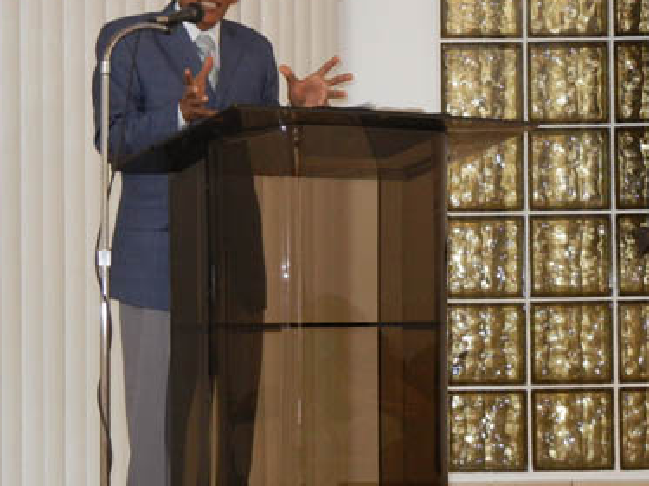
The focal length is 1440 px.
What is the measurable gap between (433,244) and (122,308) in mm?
763

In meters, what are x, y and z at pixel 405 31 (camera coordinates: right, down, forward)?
(0.31, -0.79, 5.43)

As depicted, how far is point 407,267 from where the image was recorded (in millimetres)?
2723

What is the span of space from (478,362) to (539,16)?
1.33 metres

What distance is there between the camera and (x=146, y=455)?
119 inches

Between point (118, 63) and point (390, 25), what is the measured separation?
8.09ft

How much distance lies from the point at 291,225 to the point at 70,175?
252 cm

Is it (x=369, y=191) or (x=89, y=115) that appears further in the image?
(x=89, y=115)

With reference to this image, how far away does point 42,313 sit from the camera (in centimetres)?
495

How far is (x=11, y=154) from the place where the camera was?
4.92m

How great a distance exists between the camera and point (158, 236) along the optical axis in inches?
121

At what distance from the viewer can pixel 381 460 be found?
2647 millimetres

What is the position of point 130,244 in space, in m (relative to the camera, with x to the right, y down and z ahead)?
(-0.41, 0.00, 3.08)

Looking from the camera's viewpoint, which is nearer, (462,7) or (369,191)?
(369,191)

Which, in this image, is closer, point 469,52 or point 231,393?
point 231,393

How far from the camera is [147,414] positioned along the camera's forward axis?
9.96 ft

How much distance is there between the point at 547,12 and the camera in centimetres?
548

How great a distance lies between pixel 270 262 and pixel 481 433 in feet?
9.70

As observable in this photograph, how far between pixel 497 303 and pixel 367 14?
120 cm

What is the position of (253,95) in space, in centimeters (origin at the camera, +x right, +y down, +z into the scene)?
(-15, -32, 315)

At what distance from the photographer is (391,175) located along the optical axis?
2.72m
